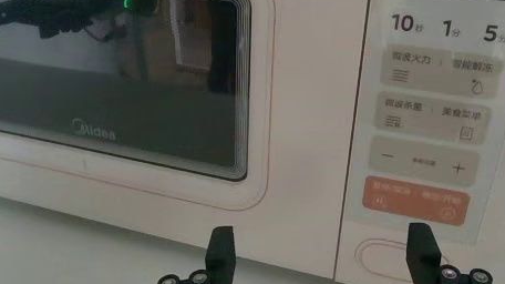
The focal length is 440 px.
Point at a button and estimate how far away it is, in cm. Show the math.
Position in the image: (436, 163)
Endpoints: (369, 153), (477, 170)
Apparent span = √((477 − 369)² + (170 − 153)²) = 109 px
Real span ≈ 5.8 cm
Distance = focal length × real span / apparent span = 440 × 5.8 / 109 = 23.4 cm
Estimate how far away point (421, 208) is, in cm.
25.1
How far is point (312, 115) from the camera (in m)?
0.248
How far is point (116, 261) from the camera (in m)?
0.309
